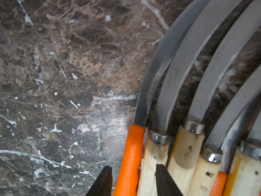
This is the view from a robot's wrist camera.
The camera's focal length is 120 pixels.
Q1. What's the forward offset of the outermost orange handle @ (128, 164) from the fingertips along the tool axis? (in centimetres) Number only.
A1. 2

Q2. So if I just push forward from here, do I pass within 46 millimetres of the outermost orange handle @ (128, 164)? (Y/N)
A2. Y

